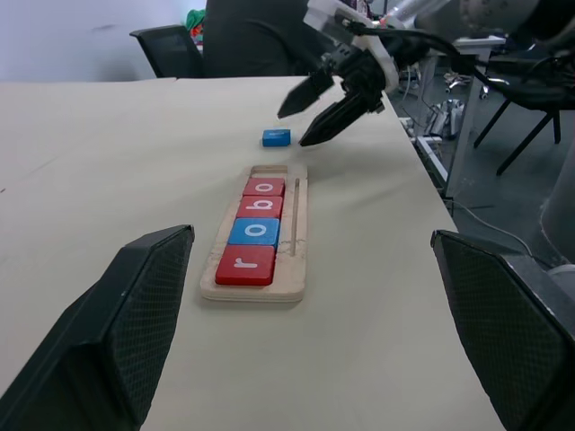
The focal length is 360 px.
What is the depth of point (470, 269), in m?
0.082
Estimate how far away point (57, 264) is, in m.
0.250
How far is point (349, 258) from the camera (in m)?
0.243
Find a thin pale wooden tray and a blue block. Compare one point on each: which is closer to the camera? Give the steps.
Thin pale wooden tray: at (286, 289), depth ≈ 21.2 cm
Blue block: at (248, 231), depth ≈ 25.5 cm
Comparison: 21.2 < 25.5
Closer: thin pale wooden tray
